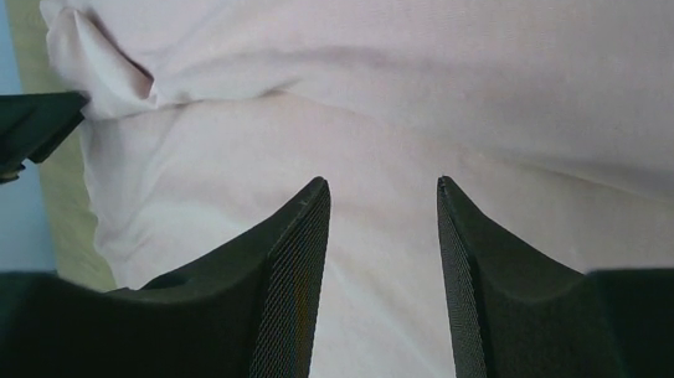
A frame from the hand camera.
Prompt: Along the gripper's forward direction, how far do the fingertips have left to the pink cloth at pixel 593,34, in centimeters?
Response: 4.7

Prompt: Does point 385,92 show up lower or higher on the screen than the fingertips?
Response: Higher.

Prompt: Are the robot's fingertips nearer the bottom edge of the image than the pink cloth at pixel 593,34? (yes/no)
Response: Yes.

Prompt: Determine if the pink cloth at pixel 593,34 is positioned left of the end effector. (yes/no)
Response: No.

